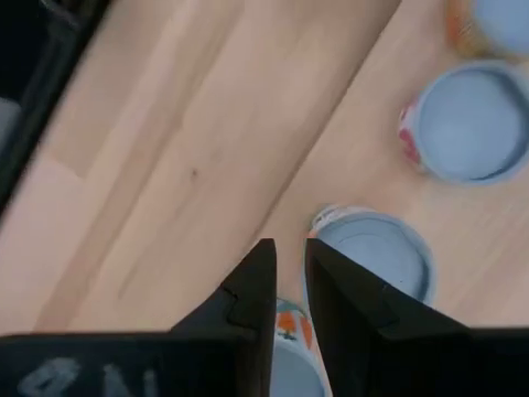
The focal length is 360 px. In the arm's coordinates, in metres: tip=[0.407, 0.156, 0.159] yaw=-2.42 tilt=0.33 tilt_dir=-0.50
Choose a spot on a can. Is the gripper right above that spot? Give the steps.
Can: pixel (515, 31)
Going straight down, the gripper lands at: (296, 217)
Offset right in the picture ≈ 0.110 m
Offset up in the picture ≈ 0.099 m
Picture right, in the arm's axes = (cos(yaw), sin(yaw)) = (cos(-2.42), sin(-2.42)) = (-0.751, -0.661)
Picture up, in the arm's axes = (-sin(yaw), cos(yaw)) = (0.661, -0.751)
Move = offset right × picture right + offset up × picture up = 0.110 × (-0.751, -0.661) + 0.099 × (0.661, -0.751) = (-0.017, -0.147) m
Target = tip + move = (0.407, 0.156) + (-0.017, -0.147) = (0.390, 0.009) m
Distance to move = √((-0.017)² + (-0.147)²) = 0.148 m
Lined up (within 0.02 m)? 0.148 ≥ 0.02, so no
